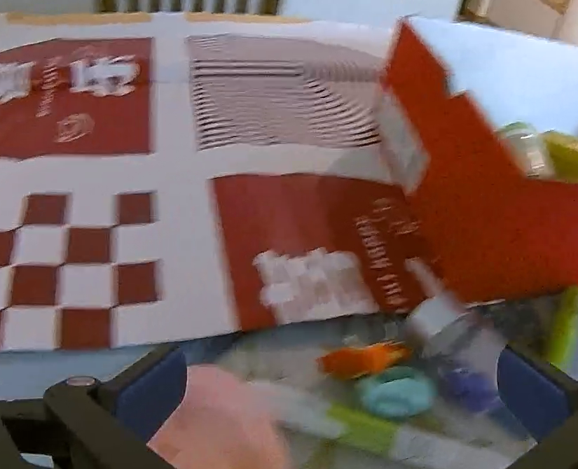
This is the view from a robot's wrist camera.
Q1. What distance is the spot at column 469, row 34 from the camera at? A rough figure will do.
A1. Looking through the camera, the spot at column 469, row 34 is about 0.41 m away.

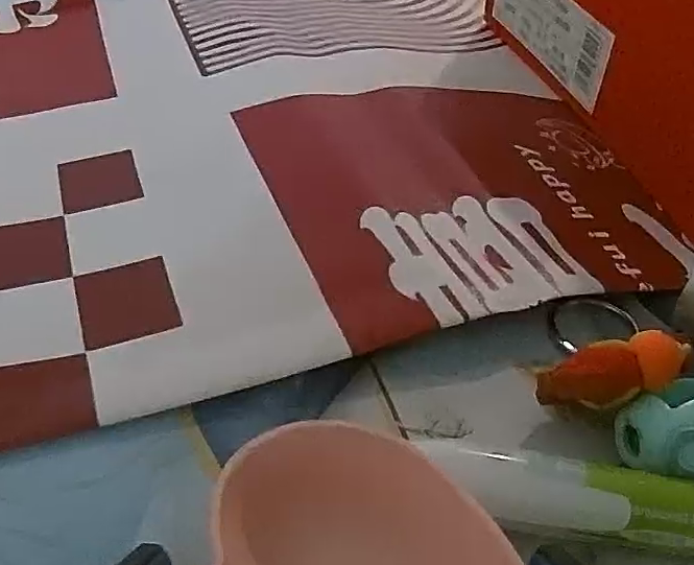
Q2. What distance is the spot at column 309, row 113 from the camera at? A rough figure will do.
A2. Looking through the camera, the spot at column 309, row 113 is about 0.30 m away.

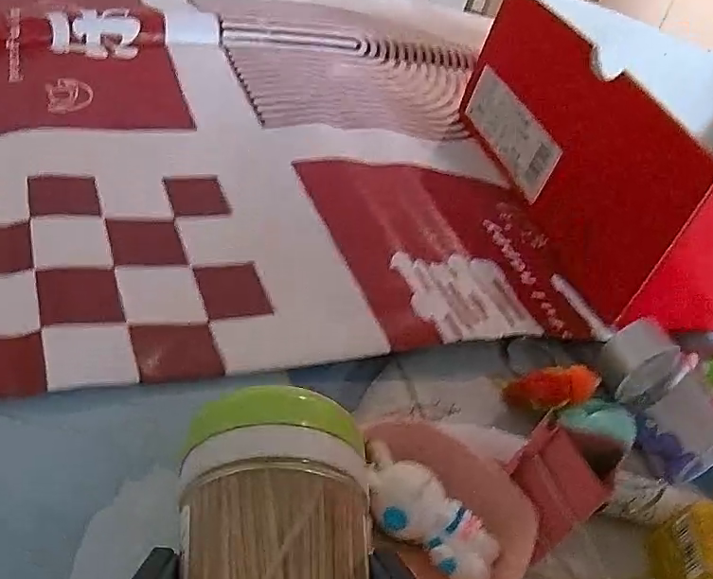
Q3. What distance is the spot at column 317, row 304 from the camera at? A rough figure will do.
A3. Looking through the camera, the spot at column 317, row 304 is about 0.30 m away.

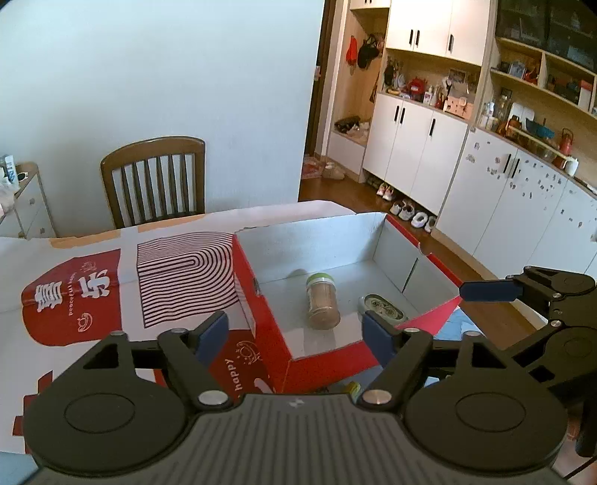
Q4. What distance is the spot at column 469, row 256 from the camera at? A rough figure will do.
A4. Looking through the camera, the spot at column 469, row 256 is about 1.86 m away.

